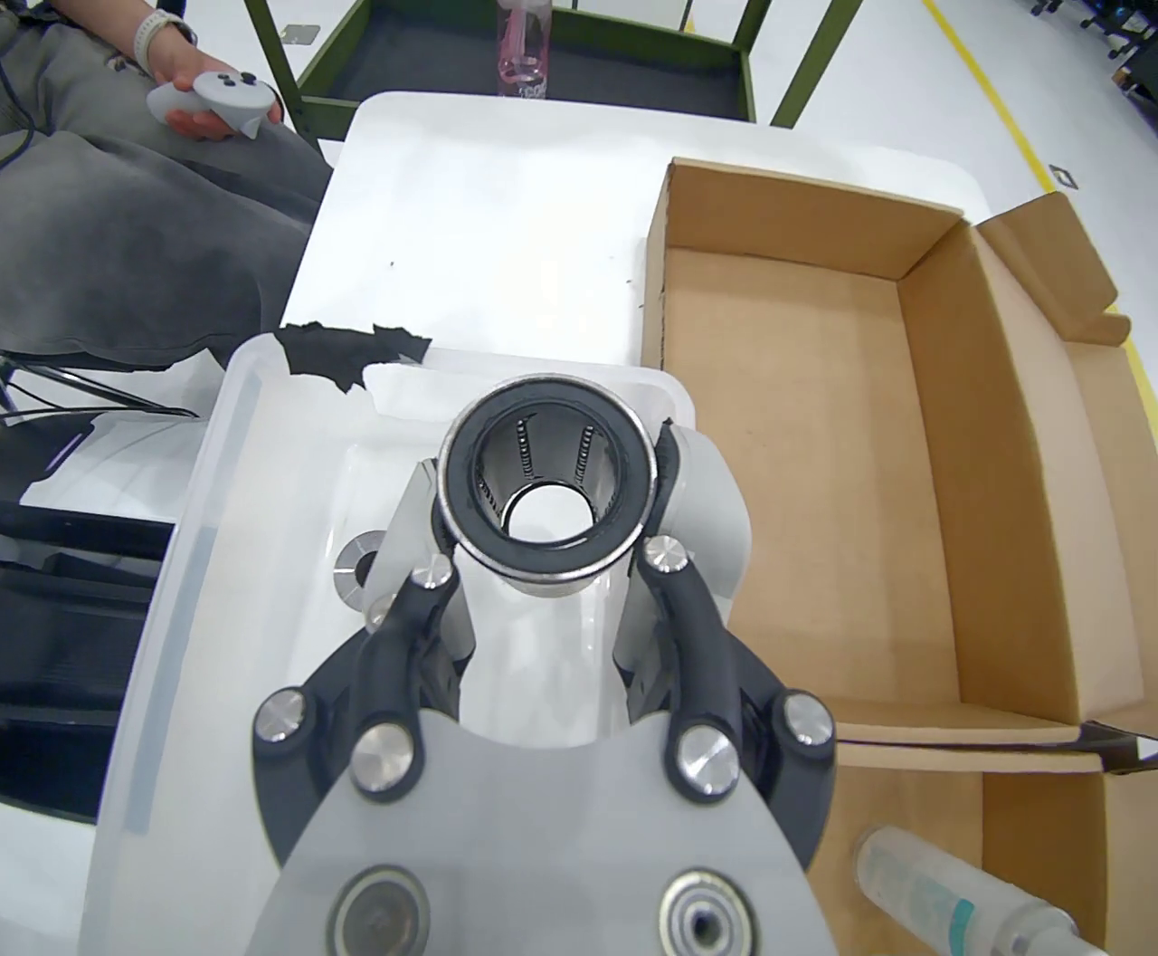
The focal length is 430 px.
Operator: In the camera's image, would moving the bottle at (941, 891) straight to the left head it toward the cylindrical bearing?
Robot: yes
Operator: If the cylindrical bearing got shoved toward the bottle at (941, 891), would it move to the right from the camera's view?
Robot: yes
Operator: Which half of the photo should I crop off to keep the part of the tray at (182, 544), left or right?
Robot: right
